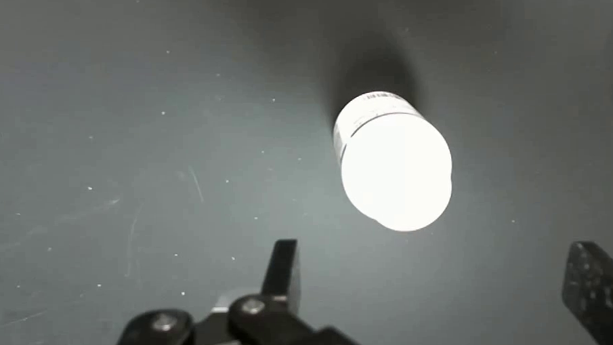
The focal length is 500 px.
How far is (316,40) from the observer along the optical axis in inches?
11.98

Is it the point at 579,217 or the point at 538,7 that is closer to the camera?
the point at 538,7

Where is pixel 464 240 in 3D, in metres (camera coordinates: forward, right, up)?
(0.348, 0.114, -0.049)

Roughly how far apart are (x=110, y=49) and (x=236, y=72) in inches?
2.85

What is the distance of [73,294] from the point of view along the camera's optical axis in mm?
356

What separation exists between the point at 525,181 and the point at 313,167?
0.483 feet

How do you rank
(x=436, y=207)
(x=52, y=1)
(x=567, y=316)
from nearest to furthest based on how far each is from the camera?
(x=436, y=207) < (x=52, y=1) < (x=567, y=316)

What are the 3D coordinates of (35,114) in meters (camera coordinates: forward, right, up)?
(0.316, -0.163, 0.034)

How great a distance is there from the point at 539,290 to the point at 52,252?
13.78 inches

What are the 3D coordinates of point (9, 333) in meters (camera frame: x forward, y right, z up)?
(0.365, -0.211, -0.115)

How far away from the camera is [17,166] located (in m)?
0.326

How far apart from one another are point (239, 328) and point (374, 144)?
0.494 feet

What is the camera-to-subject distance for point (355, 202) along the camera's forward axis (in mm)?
251

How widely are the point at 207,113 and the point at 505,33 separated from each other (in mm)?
191

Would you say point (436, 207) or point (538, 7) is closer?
point (436, 207)

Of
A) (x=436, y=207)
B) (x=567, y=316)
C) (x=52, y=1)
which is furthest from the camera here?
(x=567, y=316)

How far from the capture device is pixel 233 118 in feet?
1.046

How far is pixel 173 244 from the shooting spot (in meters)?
0.346

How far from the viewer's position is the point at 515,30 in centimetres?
30.4

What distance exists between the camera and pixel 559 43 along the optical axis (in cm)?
30.6

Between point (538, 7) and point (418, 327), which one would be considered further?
point (418, 327)

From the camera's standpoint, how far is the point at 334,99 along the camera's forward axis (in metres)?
0.315

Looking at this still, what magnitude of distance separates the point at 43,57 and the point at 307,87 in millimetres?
154
